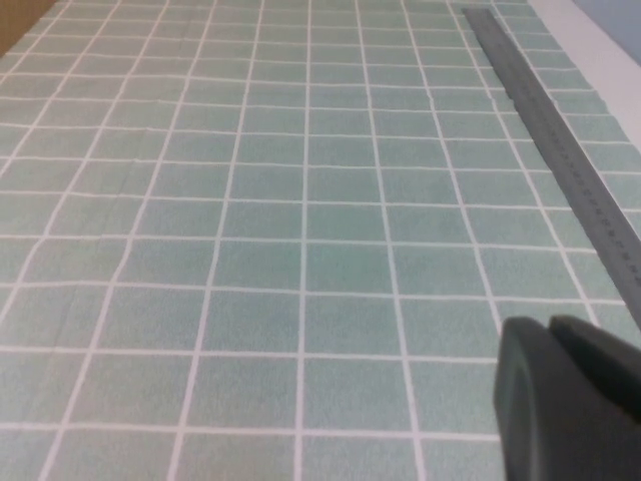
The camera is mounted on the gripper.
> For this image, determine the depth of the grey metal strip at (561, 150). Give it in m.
0.424
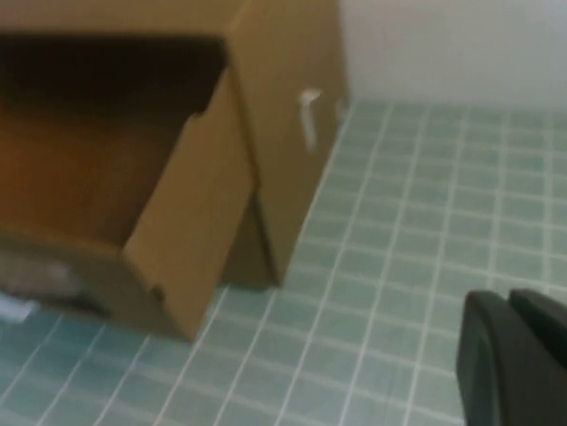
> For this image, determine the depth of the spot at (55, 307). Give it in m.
0.407
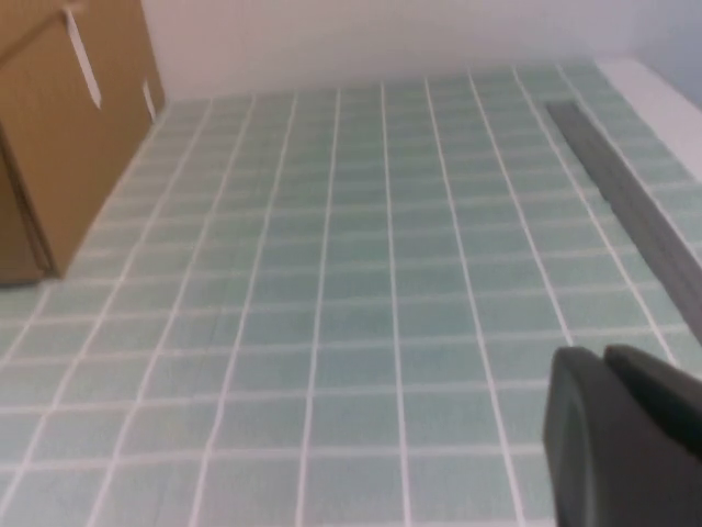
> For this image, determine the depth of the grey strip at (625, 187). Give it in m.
0.510
